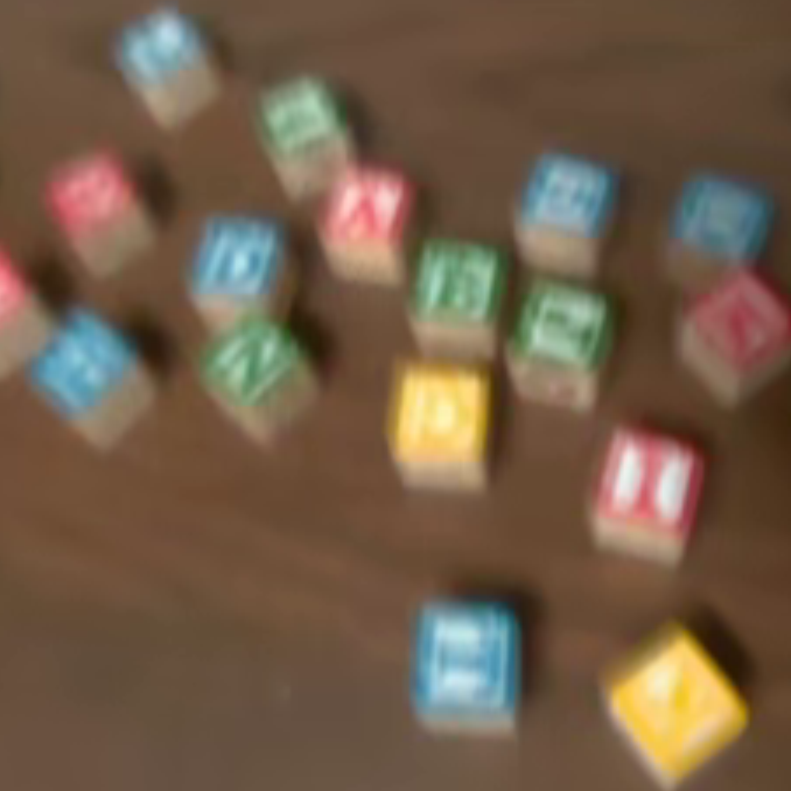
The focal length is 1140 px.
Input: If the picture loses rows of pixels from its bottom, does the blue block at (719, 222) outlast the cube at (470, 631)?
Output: yes
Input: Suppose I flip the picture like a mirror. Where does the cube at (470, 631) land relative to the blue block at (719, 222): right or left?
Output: right
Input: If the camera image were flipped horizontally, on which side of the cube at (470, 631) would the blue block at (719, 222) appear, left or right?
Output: left
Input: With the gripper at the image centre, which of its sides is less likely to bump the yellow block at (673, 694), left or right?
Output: left
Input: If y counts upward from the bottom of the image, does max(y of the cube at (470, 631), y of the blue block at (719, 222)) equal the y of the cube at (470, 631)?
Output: no
